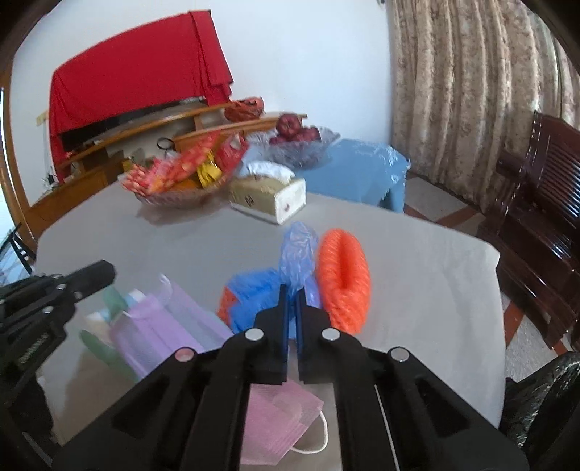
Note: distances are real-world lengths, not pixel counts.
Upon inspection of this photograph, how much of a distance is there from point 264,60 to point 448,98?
1520mm

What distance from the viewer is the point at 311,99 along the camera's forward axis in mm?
1604

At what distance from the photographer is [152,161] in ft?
4.254

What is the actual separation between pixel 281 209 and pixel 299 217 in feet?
0.126

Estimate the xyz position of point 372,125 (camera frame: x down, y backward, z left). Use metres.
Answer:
(-1.152, -1.979, -0.837)

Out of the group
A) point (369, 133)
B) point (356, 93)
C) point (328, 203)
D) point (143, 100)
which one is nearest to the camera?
point (328, 203)

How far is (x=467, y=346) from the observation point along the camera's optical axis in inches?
6.27

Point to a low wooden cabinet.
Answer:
[90,184]

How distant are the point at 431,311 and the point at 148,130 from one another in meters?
1.724

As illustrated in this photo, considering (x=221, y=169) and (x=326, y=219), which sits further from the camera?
(x=221, y=169)

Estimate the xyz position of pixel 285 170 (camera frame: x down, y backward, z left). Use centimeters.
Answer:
(-11.1, -35.9, 1.0)

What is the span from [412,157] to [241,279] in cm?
221.7

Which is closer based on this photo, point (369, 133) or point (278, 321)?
point (278, 321)

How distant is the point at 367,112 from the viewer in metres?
1.874

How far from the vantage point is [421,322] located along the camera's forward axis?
197mm

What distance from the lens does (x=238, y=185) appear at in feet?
1.245

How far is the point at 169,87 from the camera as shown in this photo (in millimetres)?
902

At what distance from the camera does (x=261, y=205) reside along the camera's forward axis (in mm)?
361
